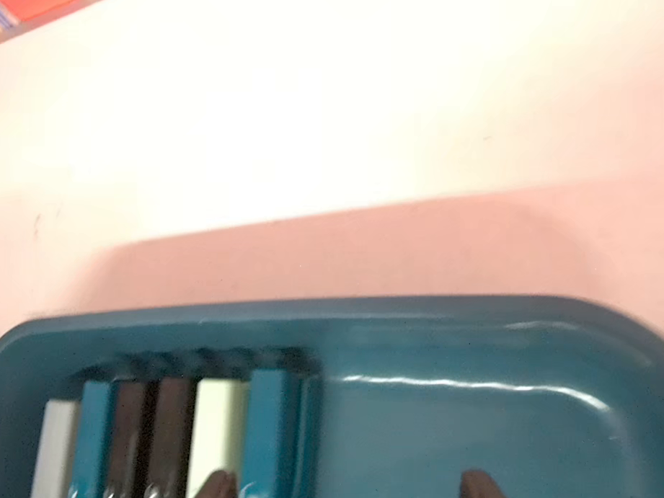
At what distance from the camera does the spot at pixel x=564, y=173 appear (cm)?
Depth: 23.4 cm.
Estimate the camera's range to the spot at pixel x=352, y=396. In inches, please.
Roughly 10.0 in from the viewpoint.
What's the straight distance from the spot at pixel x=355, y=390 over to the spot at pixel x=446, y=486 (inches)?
Approximately 2.3 in.
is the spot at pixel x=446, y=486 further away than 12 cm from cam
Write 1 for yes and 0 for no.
1
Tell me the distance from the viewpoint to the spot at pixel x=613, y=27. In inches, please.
Around 9.5 in.
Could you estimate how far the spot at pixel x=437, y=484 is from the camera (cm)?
Estimated at 22.5 cm.
